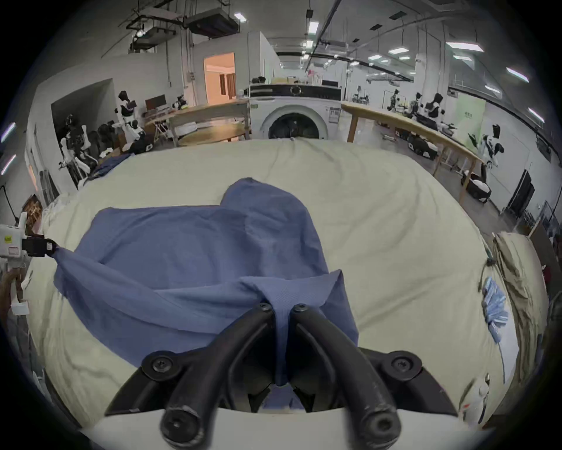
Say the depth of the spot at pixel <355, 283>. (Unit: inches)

8.4 inches

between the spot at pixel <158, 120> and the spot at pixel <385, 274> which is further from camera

The spot at pixel <158, 120>

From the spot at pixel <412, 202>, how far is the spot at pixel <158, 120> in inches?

67.7 inches

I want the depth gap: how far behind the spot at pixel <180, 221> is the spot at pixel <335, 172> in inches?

6.2 inches

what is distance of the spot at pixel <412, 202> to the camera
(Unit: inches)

14.1 inches

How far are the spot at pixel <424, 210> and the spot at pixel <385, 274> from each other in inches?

10.8 inches

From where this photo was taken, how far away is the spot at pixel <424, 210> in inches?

13.2 inches

